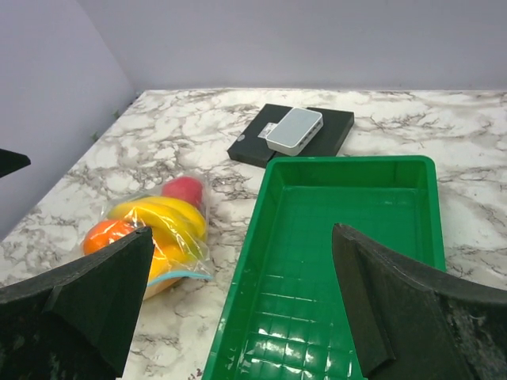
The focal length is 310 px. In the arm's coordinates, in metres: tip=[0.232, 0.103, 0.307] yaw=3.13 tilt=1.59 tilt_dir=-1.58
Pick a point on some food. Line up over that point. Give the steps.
Food: pixel (108, 231)
Spot straight below the gripper: (320, 369)
Offset right in the picture: about -0.256 m
Offset up in the picture: about 0.160 m
Picture right, in the arm's axes = (cos(yaw), sin(yaw)) = (cos(3.13), sin(3.13)) = (-1.000, 0.012)
Picture up, in the arm's axes = (-sin(yaw), cos(yaw)) = (-0.012, -1.000)
Move = offset right * picture right + offset up * picture up = -0.256 * (-1.000, 0.012) + 0.160 * (-0.012, -1.000) = (0.254, -0.163) m
Goal = tip + move = (0.232, 0.103) + (0.254, -0.163) = (0.486, -0.060) m
Distance to move = sqrt(0.254^2 + (-0.163)^2) = 0.302 m
Lined up to begin with (within 0.02 m)? 0.302 >= 0.02, so no
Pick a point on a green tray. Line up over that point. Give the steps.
Green tray: pixel (283, 328)
Spot straight below the gripper: (320, 369)
Offset right in the picture: about -0.041 m
Offset up in the picture: about 0.050 m
Picture right, in the arm's axes = (cos(yaw), sin(yaw)) = (cos(3.13), sin(3.13)) = (-1.000, 0.012)
Picture up, in the arm's axes = (-sin(yaw), cos(yaw)) = (-0.012, -1.000)
Move = offset right * picture right + offset up * picture up = -0.041 * (-1.000, 0.012) + 0.050 * (-0.012, -1.000) = (0.040, -0.050) m
Goal = tip + move = (0.232, 0.103) + (0.040, -0.050) = (0.272, 0.053) m
Distance to move = sqrt(0.040^2 + (-0.050)^2) = 0.064 m
Lined up to begin with (within 0.02 m)? 0.064 >= 0.02, so no
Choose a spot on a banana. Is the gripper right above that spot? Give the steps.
Banana: pixel (155, 215)
Spot straight below the gripper: (320, 369)
Offset right in the picture: about -0.192 m
Offset up in the picture: about 0.182 m
Picture right, in the arm's axes = (cos(yaw), sin(yaw)) = (cos(3.13), sin(3.13)) = (-1.000, 0.012)
Picture up, in the arm's axes = (-sin(yaw), cos(yaw)) = (-0.012, -1.000)
Move = offset right * picture right + offset up * picture up = -0.192 * (-1.000, 0.012) + 0.182 * (-0.012, -1.000) = (0.190, -0.184) m
Goal = tip + move = (0.232, 0.103) + (0.190, -0.184) = (0.422, -0.081) m
Distance to move = sqrt(0.190^2 + (-0.184)^2) = 0.264 m
Lined up (within 0.02 m)? 0.264 >= 0.02, so no
